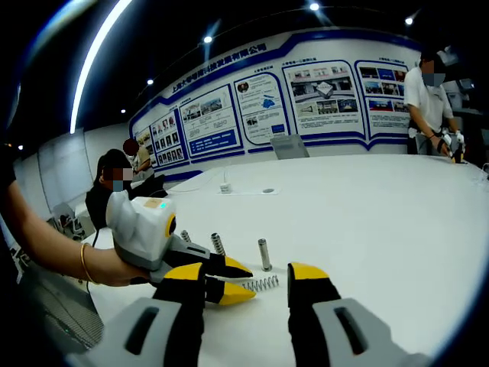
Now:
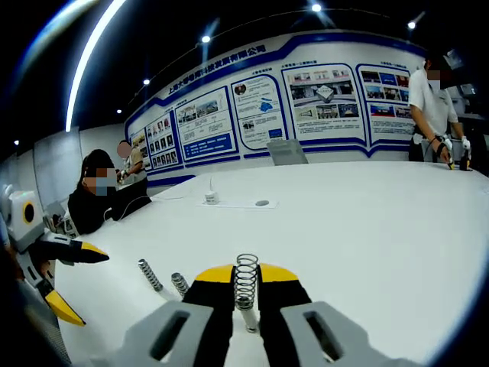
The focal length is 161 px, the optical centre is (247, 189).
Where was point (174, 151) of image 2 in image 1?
[180, 147]
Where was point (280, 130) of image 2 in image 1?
[282, 125]
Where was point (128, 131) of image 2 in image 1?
[133, 130]
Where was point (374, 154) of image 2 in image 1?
[372, 147]
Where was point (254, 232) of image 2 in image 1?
[263, 211]
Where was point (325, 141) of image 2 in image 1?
[325, 135]
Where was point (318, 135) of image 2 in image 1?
[318, 130]
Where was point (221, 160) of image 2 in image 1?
[226, 155]
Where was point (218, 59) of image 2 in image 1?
[220, 58]
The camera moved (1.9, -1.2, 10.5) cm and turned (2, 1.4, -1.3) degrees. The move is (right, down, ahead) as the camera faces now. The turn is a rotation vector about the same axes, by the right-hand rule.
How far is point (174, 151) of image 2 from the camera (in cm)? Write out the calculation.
Match in image 1: (180, 147)
Lens distortion: too large to triangulate
Depth ≈ 289.5 cm
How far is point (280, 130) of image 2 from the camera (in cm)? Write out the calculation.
Match in image 1: (282, 125)
Lens distortion: small
Corrected for the turn = (282, 125) rotated by (-2, -1.4, 1.3) degrees = (279, 132)
Disparity in y = 132 - 130 = 2 px, too small to triangulate
Depth ≈ 200.6 cm
